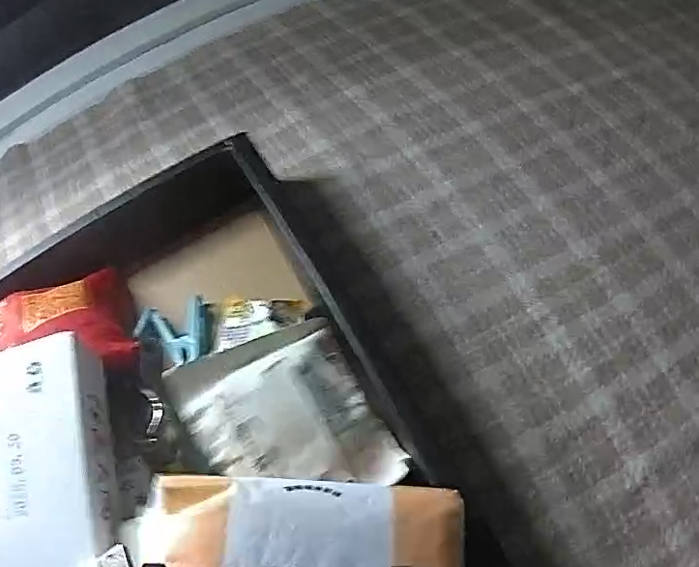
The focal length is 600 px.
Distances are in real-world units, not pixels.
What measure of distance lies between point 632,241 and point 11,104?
506mm

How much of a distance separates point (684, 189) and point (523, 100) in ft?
0.38

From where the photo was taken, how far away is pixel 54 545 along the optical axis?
0.17 metres

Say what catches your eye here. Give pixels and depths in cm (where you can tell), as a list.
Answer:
- tabletop [613, 265]: 28.9 cm
- black container [274, 184]

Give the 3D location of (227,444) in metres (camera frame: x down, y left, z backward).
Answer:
(0.057, 0.044, -0.204)

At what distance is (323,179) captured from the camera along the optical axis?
0.35 metres

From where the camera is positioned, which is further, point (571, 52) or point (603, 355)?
point (571, 52)

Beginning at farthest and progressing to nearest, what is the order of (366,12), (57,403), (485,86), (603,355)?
(366,12) > (485,86) > (603,355) > (57,403)

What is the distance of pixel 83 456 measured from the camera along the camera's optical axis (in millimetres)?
186

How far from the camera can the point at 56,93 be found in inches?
18.50

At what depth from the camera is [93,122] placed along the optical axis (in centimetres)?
43.2

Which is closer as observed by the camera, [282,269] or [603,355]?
[603,355]

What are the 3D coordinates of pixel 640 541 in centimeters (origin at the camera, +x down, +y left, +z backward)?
(10.0, -12.7, -21.3)

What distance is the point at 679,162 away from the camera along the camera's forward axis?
0.32 meters

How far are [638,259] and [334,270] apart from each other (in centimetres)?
16.2

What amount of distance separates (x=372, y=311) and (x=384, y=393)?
0.07m

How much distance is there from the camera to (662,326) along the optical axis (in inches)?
10.49

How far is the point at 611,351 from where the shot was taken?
26.3cm
